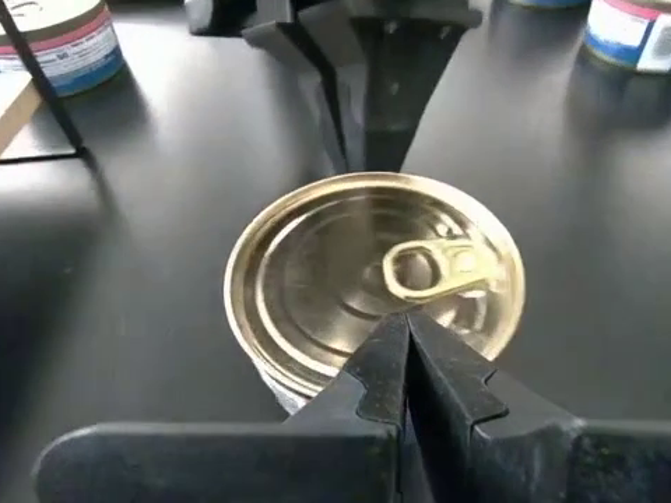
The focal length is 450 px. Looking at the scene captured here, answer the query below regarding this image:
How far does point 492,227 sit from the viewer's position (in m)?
0.129

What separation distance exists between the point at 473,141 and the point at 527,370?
5.27 inches

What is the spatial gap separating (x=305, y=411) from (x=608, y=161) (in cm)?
22.2

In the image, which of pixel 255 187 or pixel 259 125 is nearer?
pixel 255 187

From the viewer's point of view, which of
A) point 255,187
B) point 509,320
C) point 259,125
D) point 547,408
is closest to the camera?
point 547,408

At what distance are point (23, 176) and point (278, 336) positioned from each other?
213 millimetres

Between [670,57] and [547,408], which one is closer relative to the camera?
[547,408]

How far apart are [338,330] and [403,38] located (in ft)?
0.321

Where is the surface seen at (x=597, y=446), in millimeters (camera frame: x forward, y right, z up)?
(33, 20, -15)

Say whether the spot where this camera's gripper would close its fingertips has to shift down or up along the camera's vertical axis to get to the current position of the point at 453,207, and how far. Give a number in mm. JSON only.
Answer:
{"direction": "up", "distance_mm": 33}

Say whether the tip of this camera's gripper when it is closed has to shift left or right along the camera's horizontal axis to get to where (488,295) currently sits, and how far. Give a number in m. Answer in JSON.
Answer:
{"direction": "right", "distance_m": 0.024}

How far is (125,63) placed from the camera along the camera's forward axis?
33.4 cm

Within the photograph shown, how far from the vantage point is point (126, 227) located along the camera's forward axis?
219 millimetres

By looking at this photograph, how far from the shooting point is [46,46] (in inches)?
11.20

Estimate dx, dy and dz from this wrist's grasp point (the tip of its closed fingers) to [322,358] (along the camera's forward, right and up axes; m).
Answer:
(0.008, -0.021, -0.007)

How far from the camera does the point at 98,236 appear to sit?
0.709ft

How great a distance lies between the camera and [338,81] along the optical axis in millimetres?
154

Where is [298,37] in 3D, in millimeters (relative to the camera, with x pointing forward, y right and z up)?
(154, -12, 72)

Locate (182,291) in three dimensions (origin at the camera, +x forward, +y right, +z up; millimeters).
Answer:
(190, -62, -16)

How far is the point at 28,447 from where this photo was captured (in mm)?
152

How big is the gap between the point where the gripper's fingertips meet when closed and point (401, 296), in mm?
16

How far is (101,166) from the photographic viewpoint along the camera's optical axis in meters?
0.253

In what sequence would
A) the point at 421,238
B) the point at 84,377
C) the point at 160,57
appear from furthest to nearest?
the point at 160,57 → the point at 84,377 → the point at 421,238

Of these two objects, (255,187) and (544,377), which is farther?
(255,187)

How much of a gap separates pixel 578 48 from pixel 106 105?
315 mm

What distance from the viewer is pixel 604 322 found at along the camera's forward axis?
6.29 inches

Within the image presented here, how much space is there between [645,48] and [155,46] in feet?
1.099
